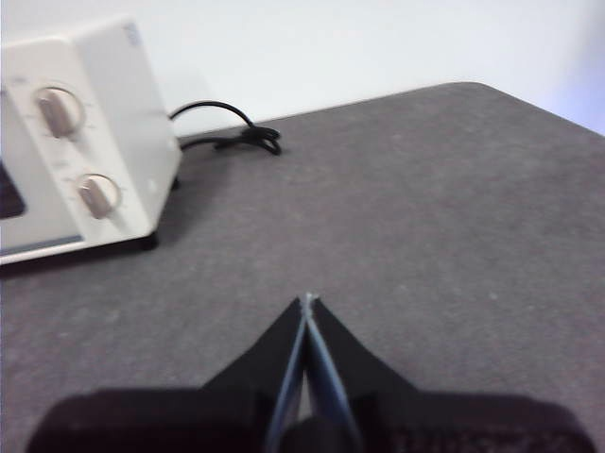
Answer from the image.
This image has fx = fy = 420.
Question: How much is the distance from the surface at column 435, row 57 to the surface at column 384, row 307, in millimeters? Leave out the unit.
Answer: 587

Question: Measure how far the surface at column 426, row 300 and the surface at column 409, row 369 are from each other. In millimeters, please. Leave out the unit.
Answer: 66

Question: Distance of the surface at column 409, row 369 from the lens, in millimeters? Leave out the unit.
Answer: 270

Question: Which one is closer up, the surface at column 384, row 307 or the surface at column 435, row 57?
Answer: surface at column 384, row 307

